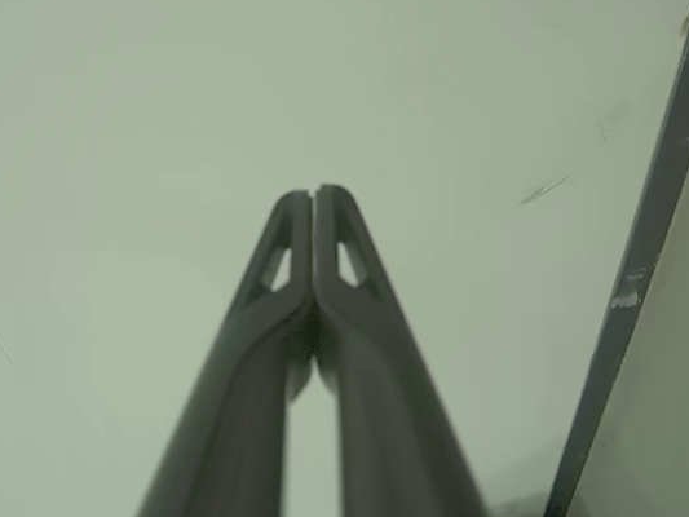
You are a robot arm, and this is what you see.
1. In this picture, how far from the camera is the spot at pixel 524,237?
31.2 in.
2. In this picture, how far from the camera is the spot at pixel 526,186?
28.9 in.
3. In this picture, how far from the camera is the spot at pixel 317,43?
21.7 in.
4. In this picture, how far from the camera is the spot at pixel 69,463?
31.5 in.
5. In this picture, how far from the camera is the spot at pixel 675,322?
30.1 in.
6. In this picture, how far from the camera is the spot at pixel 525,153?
27.6 in.
